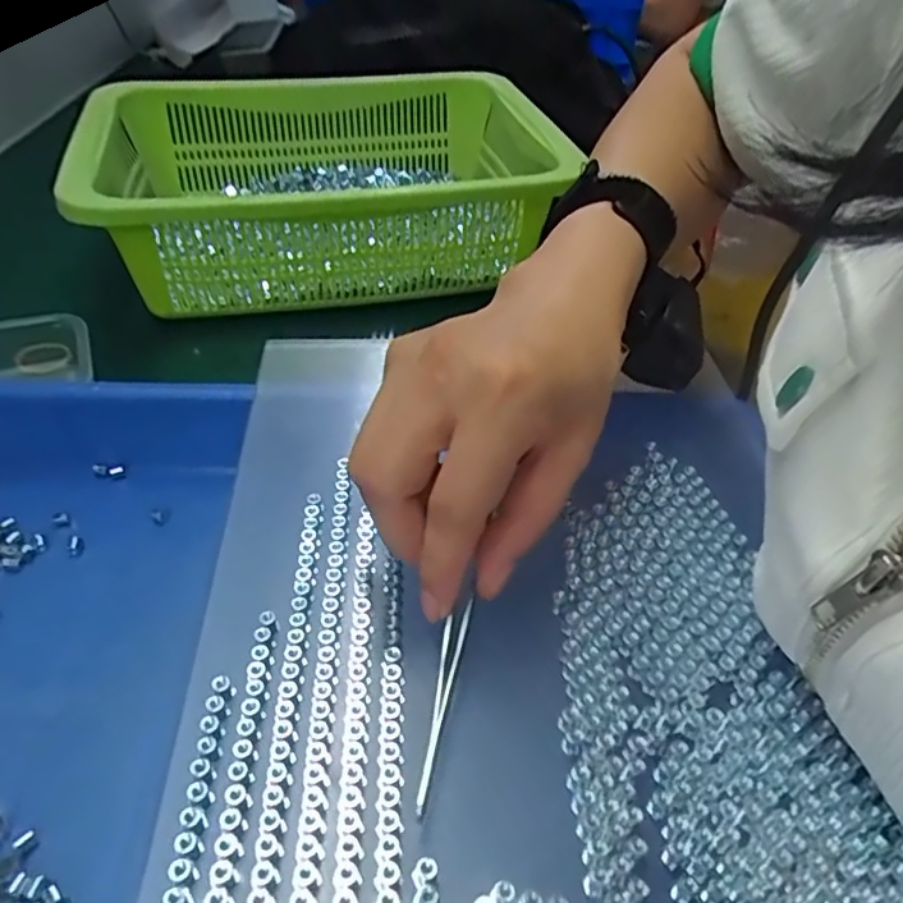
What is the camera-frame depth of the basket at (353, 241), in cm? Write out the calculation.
Edges: (53, 191), (576, 178)
Physical size across the line of sight ≈ 38.1 cm
Apparent size = √((576 - 53)² + (191 - 178)²) = 523 px
Focal length ≈ 730 px
Distance = focal length · physical size / apparent size = 730 · 38.1 / 523 = 53.2 cm
